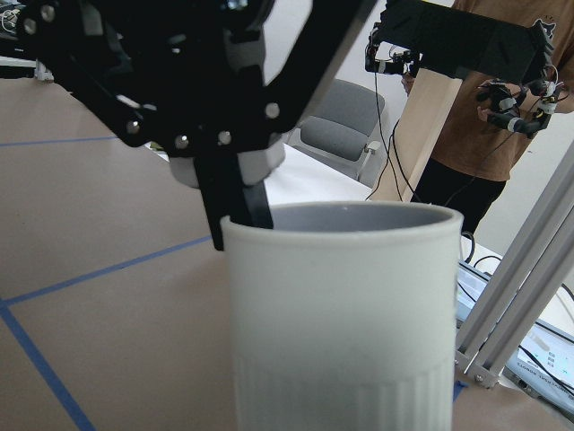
[request] Any idea how far the aluminium post @ (519,295) is from the person @ (484,116)?
[reply] 104.0 centimeters
[request] Between the surface at (375,347) and the person @ (484,116), which is at greater depth?
[reply] The person @ (484,116)
[request] Where along the depth axis is the aluminium post @ (519,295), counting from the camera?
[reply] 46.6 centimeters
[request] How far does the surface at (341,301) lie from the point of view of this shot?
[reply] 14.1 centimeters
